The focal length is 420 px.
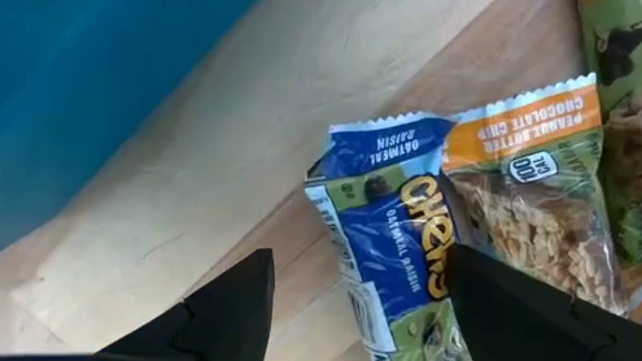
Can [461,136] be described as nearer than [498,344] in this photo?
No

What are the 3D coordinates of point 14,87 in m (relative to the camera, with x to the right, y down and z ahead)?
(-0.082, -0.025, 0.111)

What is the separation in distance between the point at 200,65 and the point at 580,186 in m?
0.098

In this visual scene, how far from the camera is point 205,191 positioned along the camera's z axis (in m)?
0.112

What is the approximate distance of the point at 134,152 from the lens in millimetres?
112

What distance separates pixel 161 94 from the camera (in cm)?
10.4

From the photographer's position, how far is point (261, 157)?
0.360 feet

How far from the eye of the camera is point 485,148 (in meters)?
0.101

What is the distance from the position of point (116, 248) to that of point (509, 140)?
0.108 m

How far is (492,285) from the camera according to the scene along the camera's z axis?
0.082 metres

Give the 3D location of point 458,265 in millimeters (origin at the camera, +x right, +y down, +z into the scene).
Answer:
(32, 20, 98)

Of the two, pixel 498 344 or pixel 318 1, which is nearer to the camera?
pixel 498 344

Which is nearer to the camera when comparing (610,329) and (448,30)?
(610,329)

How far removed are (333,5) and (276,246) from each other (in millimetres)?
63

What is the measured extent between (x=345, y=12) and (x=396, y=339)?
8.0 centimetres

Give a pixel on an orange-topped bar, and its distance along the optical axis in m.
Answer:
(531,188), 0.102 m

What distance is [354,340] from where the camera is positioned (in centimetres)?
11.8

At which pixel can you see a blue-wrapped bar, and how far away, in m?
(394,240), 0.096 m

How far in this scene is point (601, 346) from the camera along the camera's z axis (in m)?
0.057
